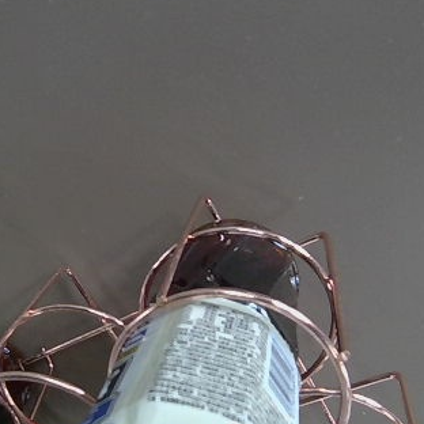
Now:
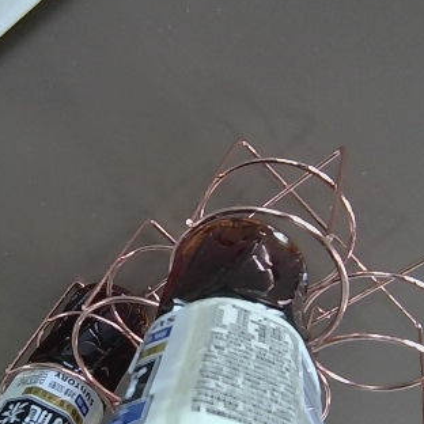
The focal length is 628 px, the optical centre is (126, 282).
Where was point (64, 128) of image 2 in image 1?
out of view
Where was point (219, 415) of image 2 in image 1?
moved
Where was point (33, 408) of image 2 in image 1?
out of view
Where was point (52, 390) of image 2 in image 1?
out of view
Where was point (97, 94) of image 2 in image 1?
out of view
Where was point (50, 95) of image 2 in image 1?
out of view
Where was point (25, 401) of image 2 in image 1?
out of view
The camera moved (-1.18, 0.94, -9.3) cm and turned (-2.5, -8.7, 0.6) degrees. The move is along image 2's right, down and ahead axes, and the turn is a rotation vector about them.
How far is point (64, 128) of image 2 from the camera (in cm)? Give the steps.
Same point in image 1: out of view, so can't triangulate
Depth by eye ≈ 42.5 cm
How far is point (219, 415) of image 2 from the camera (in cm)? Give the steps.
Same point in image 1: it moved, so can't triangulate
Depth by eye ≈ 15.7 cm
